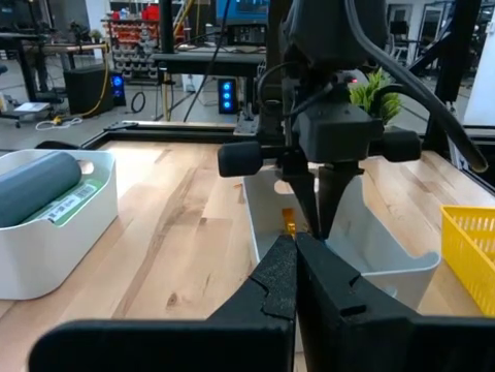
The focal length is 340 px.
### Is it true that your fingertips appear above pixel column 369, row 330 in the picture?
yes

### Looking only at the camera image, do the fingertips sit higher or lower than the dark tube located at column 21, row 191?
lower

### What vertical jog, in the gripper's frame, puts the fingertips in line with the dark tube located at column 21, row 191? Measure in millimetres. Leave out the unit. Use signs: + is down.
64

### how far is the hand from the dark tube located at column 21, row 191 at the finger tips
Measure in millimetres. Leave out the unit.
347

